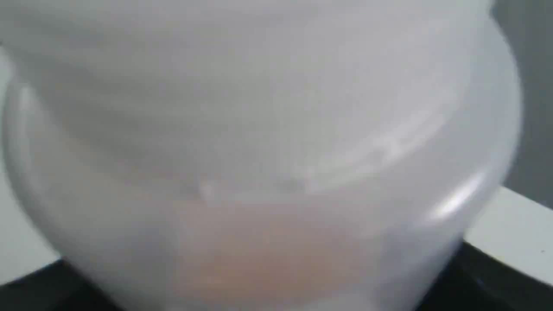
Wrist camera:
Looking through the camera, the surface at column 525, row 204 is about 39.4 centimetres away.
The scene depth at the surface at column 511, row 226 is 37.0 centimetres.
The estimated distance from the surface at column 511, row 226 to the surface at column 525, row 204 is 4.2 centimetres.
The surface at column 34, row 264 is at a depth of 31.8 centimetres.
The estimated depth of the surface at column 523, row 234 from the camera is 36.2 centimetres.
The surface at column 525, row 255 has a depth from the camera of 34.5 centimetres.
Of the surface at column 18, row 250 and the surface at column 492, row 214, the one in front from the camera's view is the surface at column 18, row 250.
